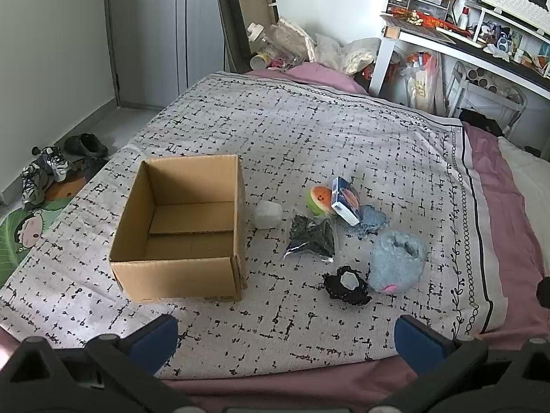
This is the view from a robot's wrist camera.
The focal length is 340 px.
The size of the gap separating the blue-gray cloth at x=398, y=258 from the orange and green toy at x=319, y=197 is 10.4 centimeters.
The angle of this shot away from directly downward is 47 deg.
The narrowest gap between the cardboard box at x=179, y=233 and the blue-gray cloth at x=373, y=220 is 16.6 centimeters.
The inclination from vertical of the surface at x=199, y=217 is 87 deg.
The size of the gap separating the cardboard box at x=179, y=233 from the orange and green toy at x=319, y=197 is 10.3 centimeters.
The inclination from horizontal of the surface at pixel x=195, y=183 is 86 deg.
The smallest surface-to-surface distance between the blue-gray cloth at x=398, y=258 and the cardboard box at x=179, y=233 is 15.7 centimeters.
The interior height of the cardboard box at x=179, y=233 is 8.7 centimeters.
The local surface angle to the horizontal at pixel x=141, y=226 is 84 deg.
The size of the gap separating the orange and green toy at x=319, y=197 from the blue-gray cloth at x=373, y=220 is 3.9 centimeters.
